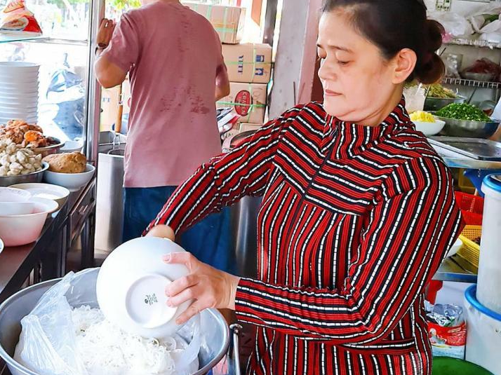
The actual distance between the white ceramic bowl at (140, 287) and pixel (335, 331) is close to thirty-nine centimetres.
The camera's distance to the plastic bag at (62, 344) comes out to one hundred eighty-six centimetres.
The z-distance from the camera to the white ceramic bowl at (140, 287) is one hundred seventy-four centimetres.
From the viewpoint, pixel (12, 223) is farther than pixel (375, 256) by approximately fifty centimetres.
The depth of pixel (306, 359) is two hundred seven centimetres.
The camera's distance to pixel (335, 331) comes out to one hundred eighty-two centimetres.
